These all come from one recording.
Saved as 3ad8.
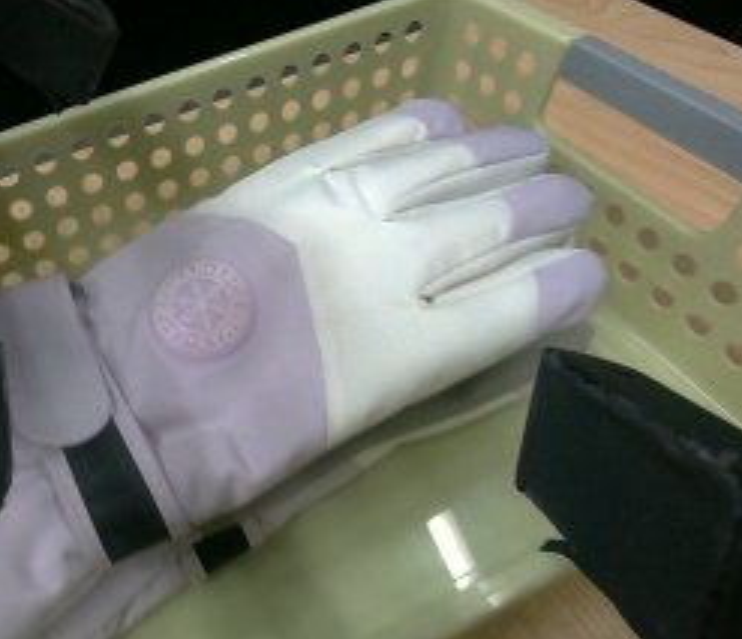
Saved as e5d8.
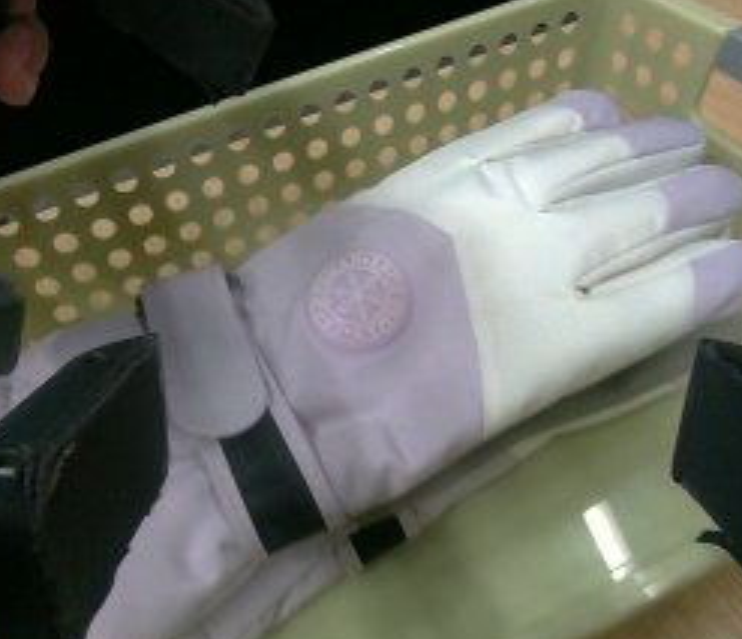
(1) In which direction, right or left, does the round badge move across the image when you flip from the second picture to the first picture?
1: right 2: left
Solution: 2
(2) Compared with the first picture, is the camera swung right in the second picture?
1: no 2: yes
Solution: 1
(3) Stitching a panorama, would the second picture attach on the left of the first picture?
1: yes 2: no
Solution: 1
